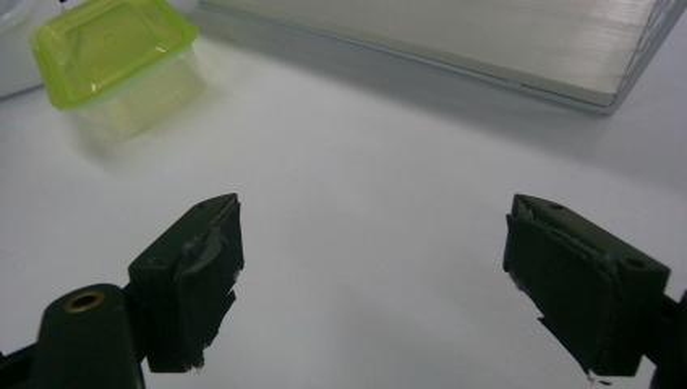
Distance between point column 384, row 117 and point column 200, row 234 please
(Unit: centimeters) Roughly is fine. 19cm.
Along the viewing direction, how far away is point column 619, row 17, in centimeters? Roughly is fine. 24cm.
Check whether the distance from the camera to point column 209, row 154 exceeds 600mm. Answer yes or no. No.
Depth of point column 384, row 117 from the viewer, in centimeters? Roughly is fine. 25cm.
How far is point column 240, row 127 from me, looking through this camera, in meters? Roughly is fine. 0.27m.
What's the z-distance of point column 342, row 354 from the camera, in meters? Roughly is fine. 0.17m.
